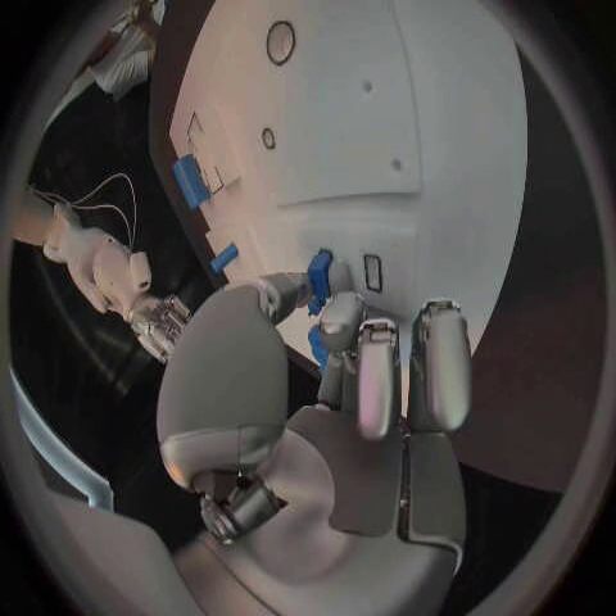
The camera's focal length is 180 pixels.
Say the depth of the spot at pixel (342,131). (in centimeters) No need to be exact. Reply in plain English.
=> The depth of the spot at pixel (342,131) is 7 centimeters.
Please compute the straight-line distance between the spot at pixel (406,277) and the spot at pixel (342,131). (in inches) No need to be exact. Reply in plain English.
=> The distance separating the spot at pixel (406,277) and the spot at pixel (342,131) is roughly 3 inches.
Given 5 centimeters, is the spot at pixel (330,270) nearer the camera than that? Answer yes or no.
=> No
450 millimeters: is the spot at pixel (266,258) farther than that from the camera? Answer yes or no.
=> No
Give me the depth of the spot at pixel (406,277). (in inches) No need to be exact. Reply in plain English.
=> The camera sees the spot at pixel (406,277) at a depth of 4 inches.
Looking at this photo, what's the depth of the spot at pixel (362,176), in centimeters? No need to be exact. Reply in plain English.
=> The estimated depth of the spot at pixel (362,176) from the camera is 8 centimeters.
